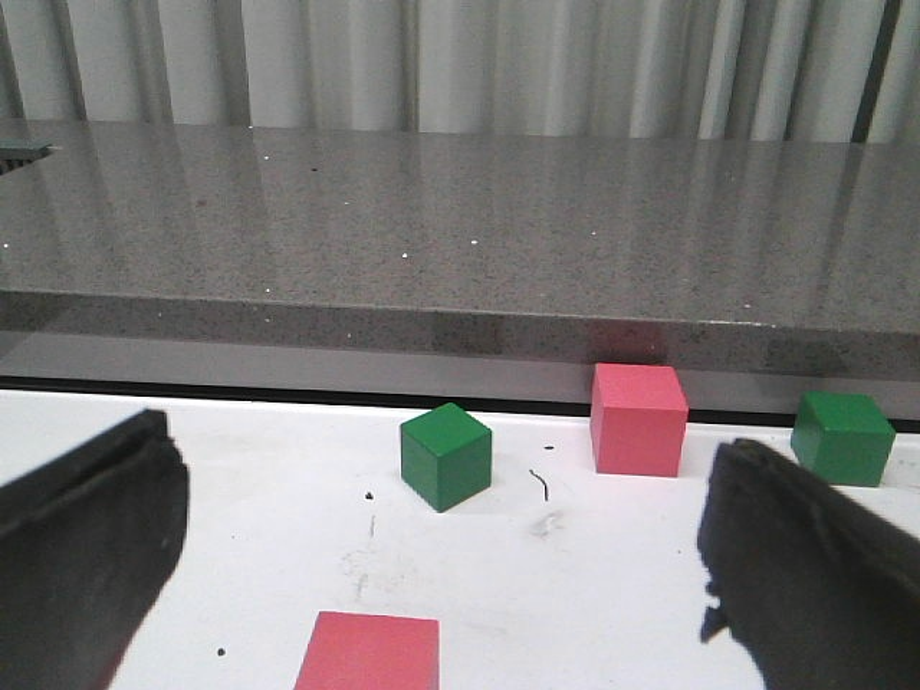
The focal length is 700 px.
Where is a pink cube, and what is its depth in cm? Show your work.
Position in the image: (637, 401)
Opposite edges: (636, 473), (642, 365)
Span in the image = √((642 − 636)² + (473 − 365)²) = 108 px
True span ≈ 8.1 cm
Depth = focal length × true span ÷ span in the image = 700 × 8.1 ÷ 108 = 52.5 cm
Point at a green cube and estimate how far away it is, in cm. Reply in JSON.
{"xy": [446, 444], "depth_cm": 47.7}
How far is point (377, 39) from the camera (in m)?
1.095
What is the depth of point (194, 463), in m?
0.536
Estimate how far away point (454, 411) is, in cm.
51.0
